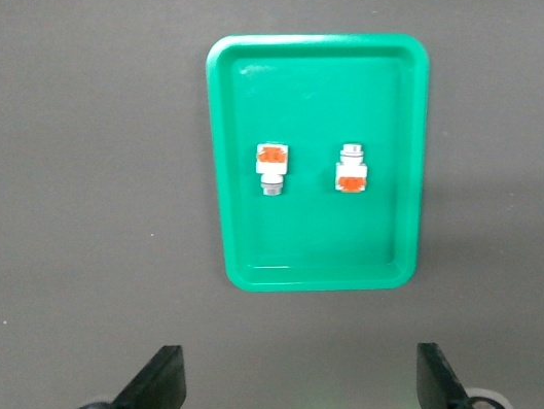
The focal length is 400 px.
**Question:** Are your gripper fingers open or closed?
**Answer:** Open, spread wide apart.

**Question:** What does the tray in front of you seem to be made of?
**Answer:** It seems to be made of smooth, shiny plastic.

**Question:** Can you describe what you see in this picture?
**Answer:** Two small white parts with orange patches lie in a green tray on a plain grey surface, with two black gripper fingers visible at the bottom edge.

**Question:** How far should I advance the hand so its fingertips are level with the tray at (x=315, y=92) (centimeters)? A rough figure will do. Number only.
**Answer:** 36

